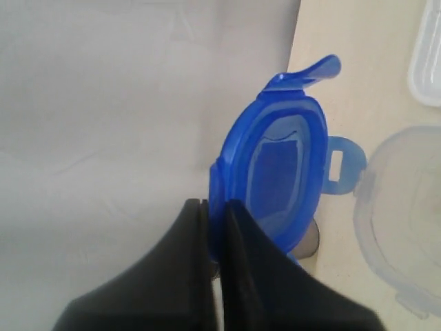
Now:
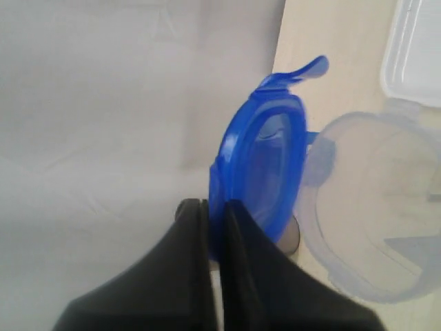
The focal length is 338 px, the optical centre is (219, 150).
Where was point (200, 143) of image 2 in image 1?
[215, 145]
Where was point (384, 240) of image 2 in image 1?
[413, 244]
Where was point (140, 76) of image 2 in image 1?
[156, 77]
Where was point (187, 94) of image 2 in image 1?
[203, 95]
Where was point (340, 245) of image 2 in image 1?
[364, 250]
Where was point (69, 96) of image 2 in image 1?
[85, 97]
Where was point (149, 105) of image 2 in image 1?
[165, 106]
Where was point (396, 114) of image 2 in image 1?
[426, 117]
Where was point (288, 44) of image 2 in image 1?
[304, 45]
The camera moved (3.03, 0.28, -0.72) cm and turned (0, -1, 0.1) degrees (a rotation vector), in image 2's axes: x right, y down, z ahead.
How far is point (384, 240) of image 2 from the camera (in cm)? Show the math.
Same point in image 1: (413, 244)
Lens distortion: small
Corrected for the turn = (413, 244) rotated by (0, 1, -0.1) degrees = (421, 245)
Parallax in x = 421 − 384 = 37 px
Pixels from centre = 421 − 219 = 202 px
Depth = (focal length × move right − pixels from centre × move ahead) ÷ parallax = (338 × 3.03 − 202 × (-0.72)) ÷ 37 = (1024.14 − (-145.44)) ÷ 37 = 1169.58 ÷ 37 = 31.6 cm
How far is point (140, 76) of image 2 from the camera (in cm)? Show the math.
Same point in image 1: (156, 77)
Lens distortion: small
Corrected for the turn = (156, 77) rotated by (0, 1, -0.1) degrees = (162, 77)
Parallax in x = 162 − 140 = 22 px
Pixels from centre = 162 − 219 = -57 px
Depth = (focal length × move right − pixels from centre × move ahead) ÷ parallax = (338 × 3.03 − (-57) × (-0.72)) ÷ 22 = (1024.14 − 41.04) ÷ 22 = 983.1 ÷ 22 = 44.7 cm
